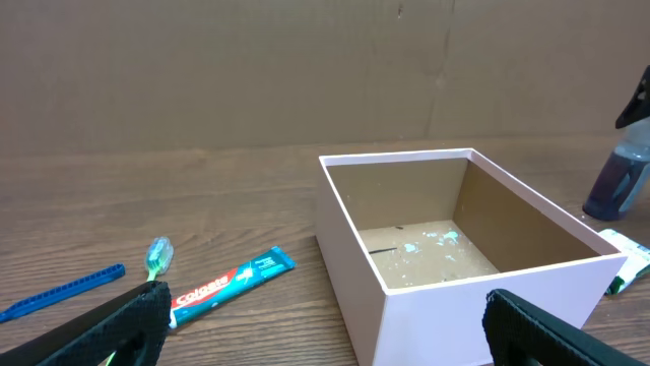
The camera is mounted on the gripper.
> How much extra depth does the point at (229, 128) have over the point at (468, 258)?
22 cm
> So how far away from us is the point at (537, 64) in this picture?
65 cm
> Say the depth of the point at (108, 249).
35 cm
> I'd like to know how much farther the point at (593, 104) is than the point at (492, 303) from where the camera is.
64 cm
